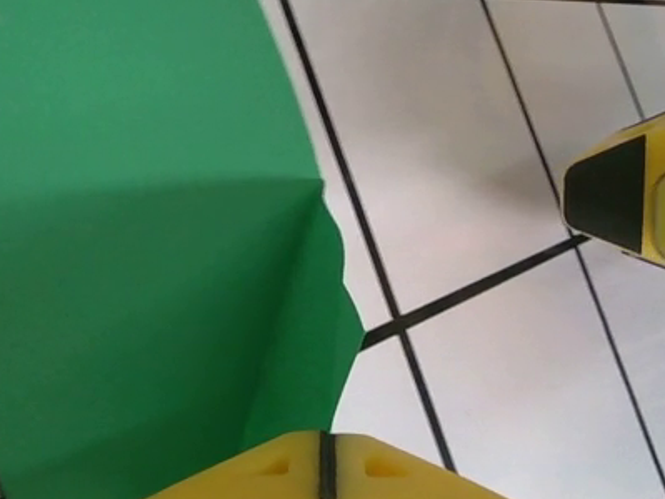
How far back from the lens is the spot at (165, 337)?
[A] 13.3 cm [B] 20.9 cm
=> A
How far do you reckon the spot at (585, 429) is from the spot at (165, 337)?
[A] 22.1 cm [B] 32.6 cm [C] 15.0 cm
=> C
distance from camera to the spot at (585, 429)?
[A] 5.9 cm [B] 14.1 cm [C] 9.1 cm [D] 21.8 cm
=> D
Who's farther from the camera here, the spot at (335, 197) or the spot at (482, 141)?
[A] the spot at (482, 141) [B] the spot at (335, 197)
=> A
Please report the distance between the lens and the spot at (230, 67).
[A] 11.2 cm [B] 7.7 cm [C] 23.3 cm [D] 16.1 cm
=> D
Figure out whether the spot at (4, 42) or the spot at (377, 321) is nearer the camera.
[A] the spot at (4, 42) [B] the spot at (377, 321)
=> A
Find the distance between the spot at (482, 141) and the spot at (230, 67).
[A] 5.8 cm [B] 9.8 cm [C] 16.5 cm
=> B
